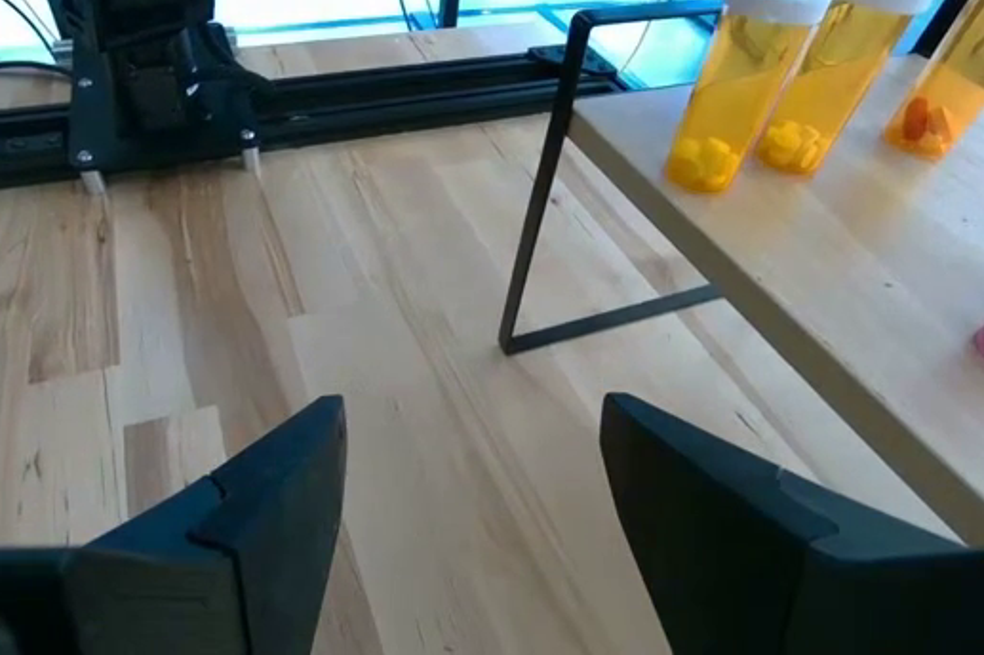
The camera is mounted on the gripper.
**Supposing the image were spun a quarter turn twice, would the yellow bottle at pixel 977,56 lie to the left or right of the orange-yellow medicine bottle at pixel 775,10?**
Left

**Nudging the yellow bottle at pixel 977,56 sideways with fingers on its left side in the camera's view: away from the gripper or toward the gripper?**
Away from the gripper

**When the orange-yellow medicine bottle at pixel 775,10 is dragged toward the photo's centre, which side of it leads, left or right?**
Left

